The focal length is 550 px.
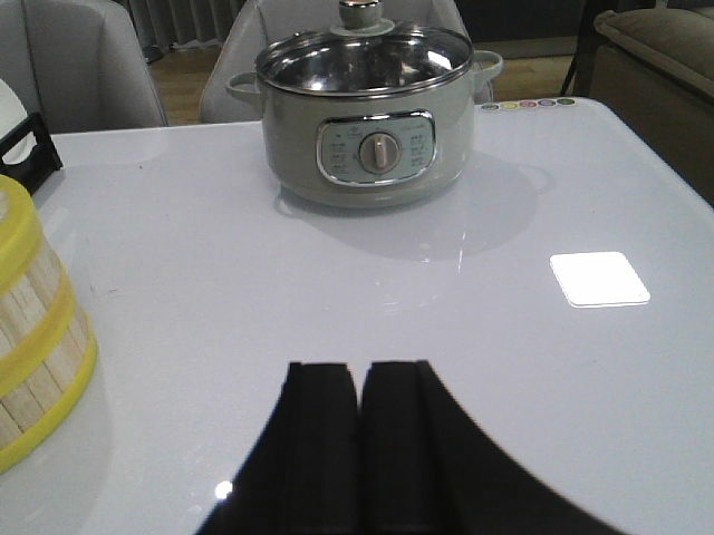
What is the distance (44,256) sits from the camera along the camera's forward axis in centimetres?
40.1

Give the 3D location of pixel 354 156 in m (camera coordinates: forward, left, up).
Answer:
(0.541, -0.001, 0.097)

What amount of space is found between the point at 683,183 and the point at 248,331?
1.666ft

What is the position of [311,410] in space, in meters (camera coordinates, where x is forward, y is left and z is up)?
(0.096, 0.007, -0.027)

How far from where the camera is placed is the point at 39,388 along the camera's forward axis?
15.25 inches

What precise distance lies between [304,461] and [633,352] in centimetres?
40.9

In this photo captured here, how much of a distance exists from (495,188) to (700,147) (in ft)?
2.60

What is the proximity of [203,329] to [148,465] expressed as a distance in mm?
127

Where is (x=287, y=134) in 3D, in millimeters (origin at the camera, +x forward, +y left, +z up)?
(567, 68, 124)

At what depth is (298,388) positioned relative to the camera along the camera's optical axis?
0.340ft

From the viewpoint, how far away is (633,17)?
143.8cm

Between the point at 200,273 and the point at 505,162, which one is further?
the point at 505,162

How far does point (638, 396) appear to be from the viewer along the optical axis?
0.39 metres

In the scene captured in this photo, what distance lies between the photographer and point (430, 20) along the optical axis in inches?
35.21

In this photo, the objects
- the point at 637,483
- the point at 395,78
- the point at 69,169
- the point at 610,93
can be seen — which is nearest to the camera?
the point at 637,483

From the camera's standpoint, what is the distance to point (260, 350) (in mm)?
445

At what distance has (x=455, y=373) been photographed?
0.41m

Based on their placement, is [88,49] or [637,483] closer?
[637,483]

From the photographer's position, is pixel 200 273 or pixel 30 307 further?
pixel 200 273

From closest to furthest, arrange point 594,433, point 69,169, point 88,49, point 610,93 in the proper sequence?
point 594,433, point 69,169, point 88,49, point 610,93

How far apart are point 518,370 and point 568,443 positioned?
63 millimetres

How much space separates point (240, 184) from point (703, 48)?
1.09 meters

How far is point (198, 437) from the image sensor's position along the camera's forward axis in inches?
15.29
